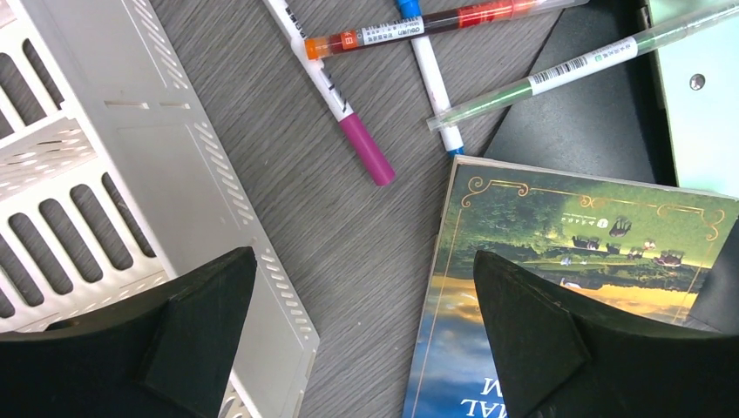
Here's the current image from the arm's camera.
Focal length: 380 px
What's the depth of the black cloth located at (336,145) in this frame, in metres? I can't see the black cloth here.
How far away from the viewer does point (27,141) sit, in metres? about 0.140 metres
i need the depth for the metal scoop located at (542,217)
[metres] I can't see the metal scoop here.
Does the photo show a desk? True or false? true
